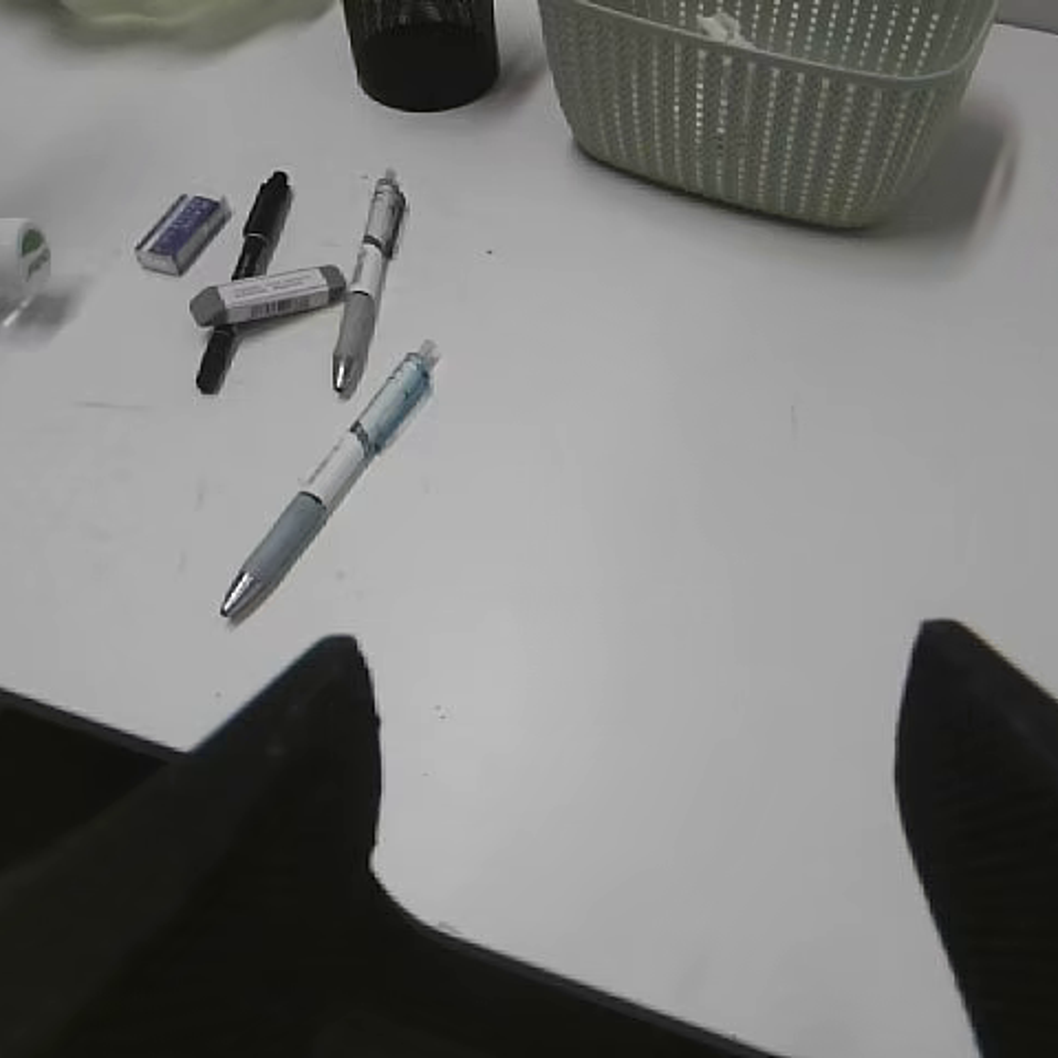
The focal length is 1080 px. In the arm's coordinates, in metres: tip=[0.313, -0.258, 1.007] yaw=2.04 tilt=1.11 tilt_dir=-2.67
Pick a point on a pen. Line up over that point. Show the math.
Pen: at (397, 397)
Spot straight below the gripper: below the picture
Error right in the picture: about -0.097 m
Error up in the picture: about 0.251 m
Picture right, in the arm's axes = (cos(yaw), sin(yaw)) = (cos(2.04), sin(2.04)) = (-0.452, 0.892)
Picture up, in the arm's axes = (-sin(yaw), cos(yaw)) = (-0.892, -0.452)
Move = error right * picture right + error up * picture up = -0.097 * (-0.452, 0.892) + 0.251 * (-0.892, -0.452) = (-0.180, -0.200) m
Goal = tip + move = (0.313, -0.258) + (-0.180, -0.200) = (0.133, -0.458) m
Distance to move = sqrt((-0.180)^2 + (-0.200)^2) = 0.269 m
Lined up to begin with (within 0.02 m)? 0.269 >= 0.02, so no
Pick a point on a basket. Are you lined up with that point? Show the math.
Basket: at (790, 109)
Spot straight below the gripper: below the picture
Error right in the picture: about 0.069 m
Error up in the picture: about 0.361 m
Picture right, in the arm's axes = (cos(yaw), sin(yaw)) = (cos(2.04), sin(2.04)) = (-0.452, 0.892)
Picture up, in the arm's axes = (-sin(yaw), cos(yaw)) = (-0.892, -0.452)
Move = error right * picture right + error up * picture up = 0.069 * (-0.452, 0.892) + 0.361 * (-0.892, -0.452) = (-0.353, -0.102) m
Goal = tip + move = (0.313, -0.258) + (-0.353, -0.102) = (-0.040, -0.360) m
Distance to move = sqrt((-0.353)^2 + (-0.102)^2) = 0.367 m
Lined up (within 0.02 m)? 0.367 >= 0.02, so no
